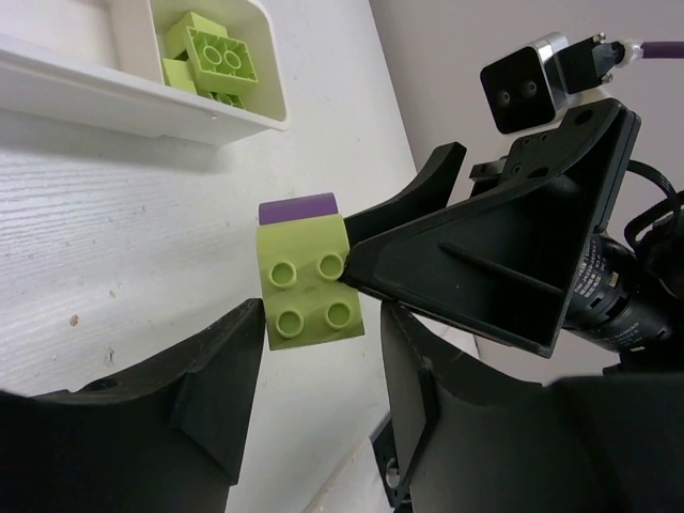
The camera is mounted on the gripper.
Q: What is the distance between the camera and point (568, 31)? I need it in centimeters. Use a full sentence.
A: Relative to the camera, point (568, 31) sits at a depth of 57.6 cm.
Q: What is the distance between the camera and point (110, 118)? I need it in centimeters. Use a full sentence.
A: Relative to the camera, point (110, 118) sits at a depth of 23.2 cm.
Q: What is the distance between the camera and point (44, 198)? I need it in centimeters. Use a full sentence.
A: Relative to the camera, point (44, 198) sits at a depth of 21.4 cm.
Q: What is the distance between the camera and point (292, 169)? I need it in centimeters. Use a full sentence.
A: Relative to the camera, point (292, 169) sits at a depth of 40.0 cm.
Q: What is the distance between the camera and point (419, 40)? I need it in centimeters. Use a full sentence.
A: Relative to the camera, point (419, 40) sits at a depth of 67.7 cm.
